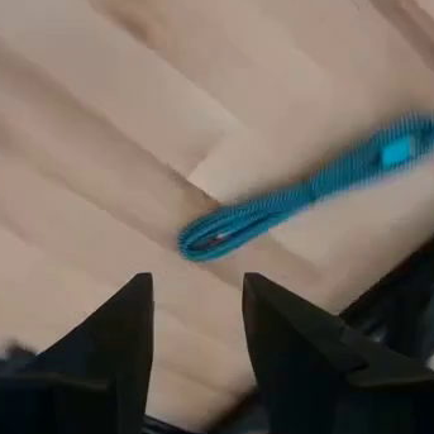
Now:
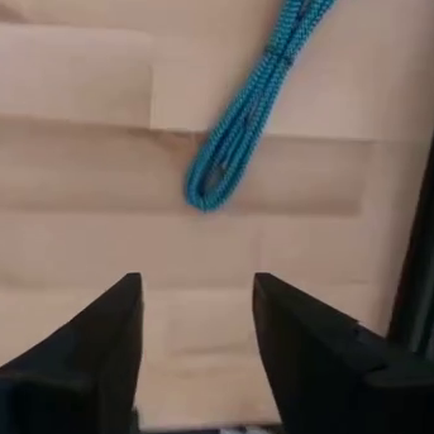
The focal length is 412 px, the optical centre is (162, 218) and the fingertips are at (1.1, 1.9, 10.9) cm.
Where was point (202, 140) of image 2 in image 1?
[216, 208]
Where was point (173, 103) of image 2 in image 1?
[215, 172]
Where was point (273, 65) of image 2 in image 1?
[301, 194]
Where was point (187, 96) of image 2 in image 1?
[228, 173]
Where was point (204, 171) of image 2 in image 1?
[205, 233]
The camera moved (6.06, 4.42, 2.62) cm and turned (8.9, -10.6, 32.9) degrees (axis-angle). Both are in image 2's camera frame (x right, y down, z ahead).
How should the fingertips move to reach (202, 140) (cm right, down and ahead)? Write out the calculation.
Same point in image 1: (216, 208)
Lens distortion: small
With the camera's turn undone = (216, 208) rotated by (-8.9, 10.6, -32.9) degrees = (296, 219)
Parallax in x = 296 - 202 = 94 px
Pixels from centre = 296 - 162 = 134 px
Depth = (focal length * move right - pixels from centre * move ahead) / parallax = (412 * 6.06 - 134 * 2.62) / 94 = (2496.72 - 351.08) / 94 = 2145.64 / 94 = 22.8 cm
Right of the camera = (x - centre x) * depth / focal length = (202 - 162) * 22.8 / 412 = 2.2 cm
Down from the camera = (y - centre y) * depth / focal length = (140 - 218) * 22.8 / 412 = -4.3 cm
From the fingertips = (right, down, depth) - fingertips = (2.2, -4.3, 22.8) - (1.1, 1.9, 10.9) = (1.1, -6.2, 11.9) cm
Is that point where the fingertips would close? no
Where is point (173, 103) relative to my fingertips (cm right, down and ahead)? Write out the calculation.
Same point in image 1: (215, 172)
Lens distortion: small
With the camera's turn undone = (215, 172) rotated by (-8.9, 10.6, -32.9) degrees = (273, 189)
Parallax in x = 273 - 173 = 100 px
Pixels from centre = 273 - 162 = 111 px
Depth = (focal length * move right - pixels from centre * move ahead) / parallax = (412 * 6.06 - 111 * 2.62) / 100 = (2496.72 - 290.82) / 100 = 2205.9 / 100 = 22.1 cm
Right of the camera = (x - centre x) * depth / focal length = (173 - 162) * 22.1 / 412 = 0.6 cm
Down from the camera = (y - centre y) * depth / focal length = (103 - 218) * 22.1 / 412 = -6.2 cm
From the fingertips = (right, down, depth) - fingertips = (0.6, -6.2, 22.1) - (1.1, 1.9, 10.9) = (-0.5, -8.1, 11.2) cm
Is that point where the fingertips would close? no
